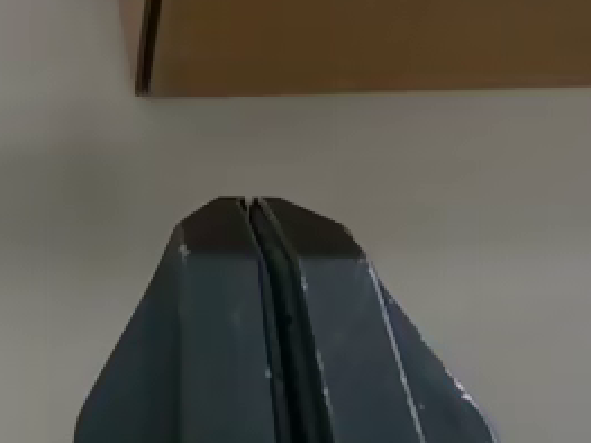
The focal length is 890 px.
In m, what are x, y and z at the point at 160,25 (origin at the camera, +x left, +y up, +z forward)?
(0.023, 0.034, 0.148)

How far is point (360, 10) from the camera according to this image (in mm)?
156

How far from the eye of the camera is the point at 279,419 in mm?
63

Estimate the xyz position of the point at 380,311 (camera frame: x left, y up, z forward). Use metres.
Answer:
(-0.006, -0.007, 0.070)

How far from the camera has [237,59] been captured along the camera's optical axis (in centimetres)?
15.8

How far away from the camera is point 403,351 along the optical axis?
0.07m

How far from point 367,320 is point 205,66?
0.324 feet

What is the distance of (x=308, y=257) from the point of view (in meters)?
0.07

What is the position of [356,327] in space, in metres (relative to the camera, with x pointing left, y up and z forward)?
(-0.004, -0.008, 0.068)

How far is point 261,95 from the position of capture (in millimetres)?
166

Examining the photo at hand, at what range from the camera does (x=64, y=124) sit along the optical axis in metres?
0.15

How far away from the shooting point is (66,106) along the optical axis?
15.5cm

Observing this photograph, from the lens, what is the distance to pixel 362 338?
6.7cm
